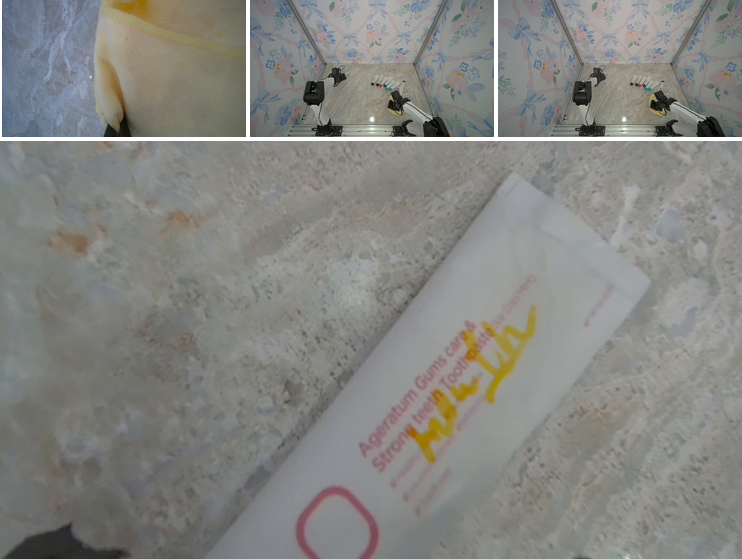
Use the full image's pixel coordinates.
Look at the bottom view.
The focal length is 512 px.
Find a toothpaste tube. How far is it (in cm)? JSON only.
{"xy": [401, 457], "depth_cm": 12.6}
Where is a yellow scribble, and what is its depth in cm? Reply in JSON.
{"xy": [482, 380], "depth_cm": 14.0}
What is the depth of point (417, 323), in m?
0.140
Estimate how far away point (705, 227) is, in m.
0.169
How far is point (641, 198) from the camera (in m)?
0.165
